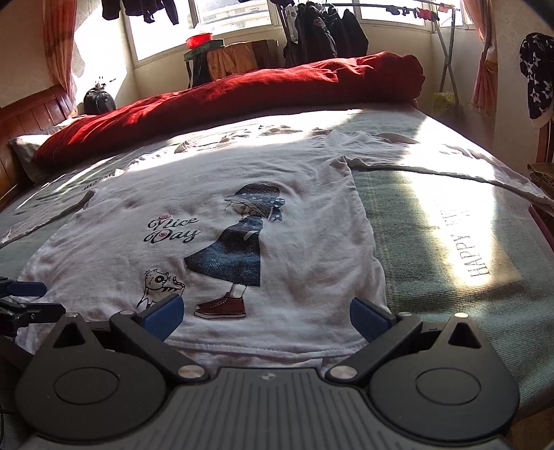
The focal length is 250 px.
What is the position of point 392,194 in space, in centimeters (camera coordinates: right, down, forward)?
(13.9, -4.9, 26.1)

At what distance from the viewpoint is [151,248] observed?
0.807 feet

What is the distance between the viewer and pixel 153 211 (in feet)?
0.99

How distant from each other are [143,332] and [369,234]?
0.625 feet

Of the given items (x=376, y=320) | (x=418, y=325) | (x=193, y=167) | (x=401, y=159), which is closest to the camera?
(x=418, y=325)

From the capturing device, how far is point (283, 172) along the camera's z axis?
0.33 meters

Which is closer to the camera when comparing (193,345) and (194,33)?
(193,345)

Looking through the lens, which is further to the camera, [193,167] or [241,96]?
[241,96]

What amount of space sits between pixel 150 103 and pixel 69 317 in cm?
128.4

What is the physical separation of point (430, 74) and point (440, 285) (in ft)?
9.04

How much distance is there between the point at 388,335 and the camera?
0.07 meters

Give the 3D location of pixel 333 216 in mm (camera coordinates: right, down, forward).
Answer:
(63, -21, 240)

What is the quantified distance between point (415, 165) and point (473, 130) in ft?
6.36

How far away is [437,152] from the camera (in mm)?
337

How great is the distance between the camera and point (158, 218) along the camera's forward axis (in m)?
0.29

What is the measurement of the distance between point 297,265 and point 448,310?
12.3 cm

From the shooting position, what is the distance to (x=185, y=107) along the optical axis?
2.470ft

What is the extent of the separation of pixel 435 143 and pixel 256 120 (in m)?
0.45

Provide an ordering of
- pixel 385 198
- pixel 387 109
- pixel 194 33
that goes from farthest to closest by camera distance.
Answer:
1. pixel 194 33
2. pixel 387 109
3. pixel 385 198

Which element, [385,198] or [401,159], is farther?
[401,159]

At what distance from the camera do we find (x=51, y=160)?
91.6 cm

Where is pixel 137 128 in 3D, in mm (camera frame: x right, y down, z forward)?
(-466, -398, 790)

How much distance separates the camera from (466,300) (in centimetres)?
14.6
